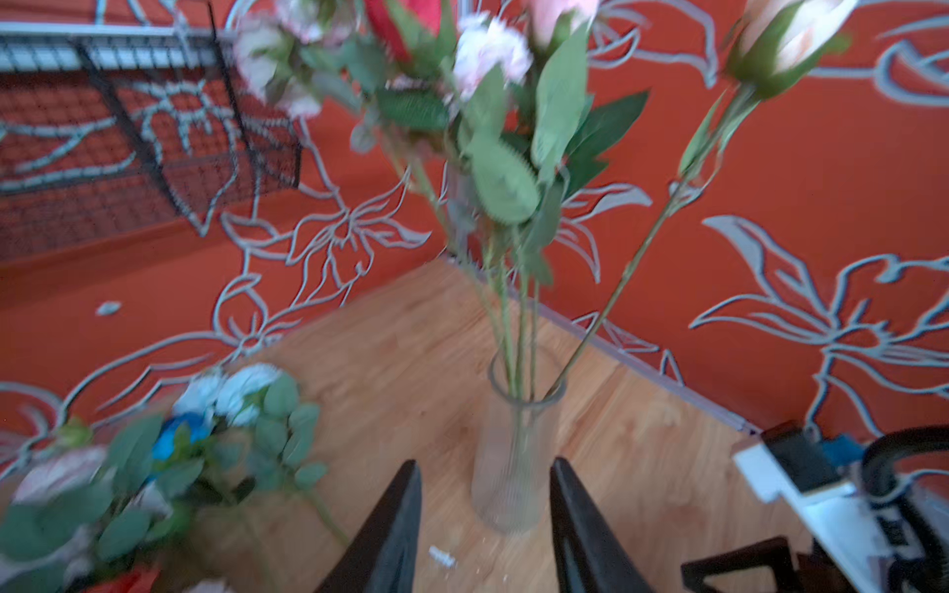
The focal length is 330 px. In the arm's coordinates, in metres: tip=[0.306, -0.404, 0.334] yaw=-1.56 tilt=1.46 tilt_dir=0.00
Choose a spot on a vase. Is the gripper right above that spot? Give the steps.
Vase: at (519, 423)
Where the gripper would land: below the image
Offset right in the image ≈ 0.042 m
Offset up in the image ≈ 0.127 m
Image right, in the arm's axes = (cos(yaw), sin(yaw)) = (cos(-1.56), sin(-1.56)) = (0.011, -1.000)
Image up, in the arm's axes = (-sin(yaw), cos(yaw)) = (1.000, 0.011)
Move = offset right × image right + offset up × image up = 0.042 × (0.011, -1.000) + 0.127 × (1.000, 0.011) = (0.127, -0.041) m
Goal = tip + move = (0.306, -0.404) + (0.127, -0.041) = (0.433, -0.445) m
Distance to move = √(0.127² + (-0.041)²) = 0.133 m
Lined up (within 0.02 m)? 0.133 ≥ 0.02, so no
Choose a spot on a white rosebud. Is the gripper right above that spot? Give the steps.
White rosebud: at (492, 44)
Where the gripper would land: below the image
Offset right in the image ≈ 0.005 m
Offset up in the image ≈ 0.212 m
Image right, in the arm's axes = (cos(yaw), sin(yaw)) = (cos(-1.56), sin(-1.56)) = (0.011, -1.000)
Image up, in the arm's axes = (-sin(yaw), cos(yaw)) = (1.000, 0.011)
Move = offset right × image right + offset up × image up = 0.005 × (0.011, -1.000) + 0.212 × (1.000, 0.011) = (0.212, -0.003) m
Goal = tip + move = (0.306, -0.404) + (0.212, -0.003) = (0.518, -0.407) m
Distance to move = √(0.212² + (-0.003)²) = 0.212 m
Lined up (within 0.02 m)? 0.212 ≥ 0.02, so no
